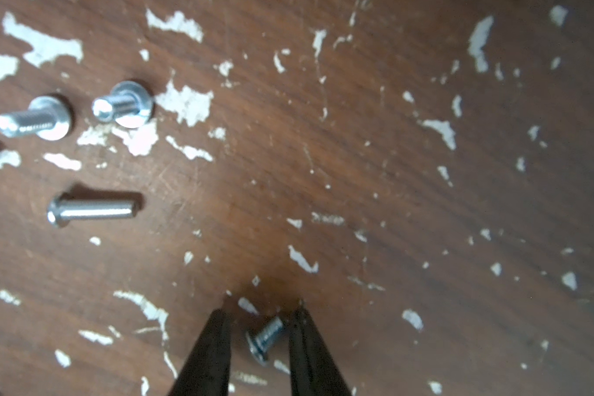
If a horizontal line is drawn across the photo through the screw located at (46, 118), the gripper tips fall below it.
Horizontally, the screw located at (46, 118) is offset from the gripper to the left.
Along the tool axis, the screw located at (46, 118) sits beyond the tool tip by 13 mm.
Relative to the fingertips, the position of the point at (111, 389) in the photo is lower.
